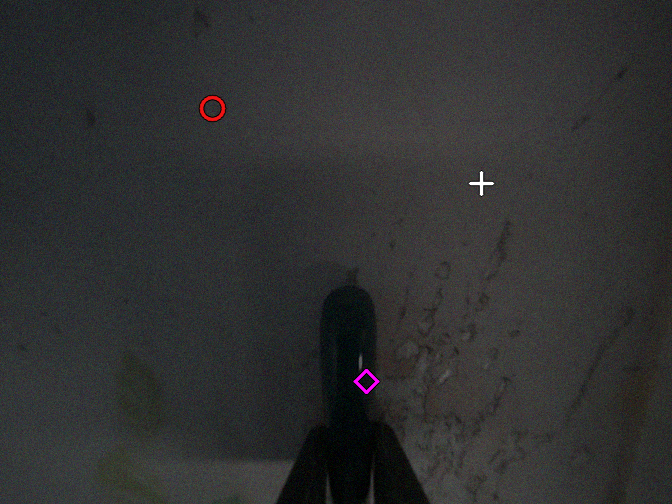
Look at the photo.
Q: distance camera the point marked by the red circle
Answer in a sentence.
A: Along the camera's viewing axis, the point marked by the red circle is 7.6 cm out.
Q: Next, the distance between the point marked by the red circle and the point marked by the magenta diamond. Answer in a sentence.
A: Between the point marked by the red circle and the point marked by the magenta diamond, the distance is 7.9 cm.
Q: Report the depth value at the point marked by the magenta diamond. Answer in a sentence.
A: From the lens, the point marked by the magenta diamond is about 7.8 cm away.
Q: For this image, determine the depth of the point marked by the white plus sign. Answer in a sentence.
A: The scene depth at the point marked by the white plus sign is 7.5 cm.
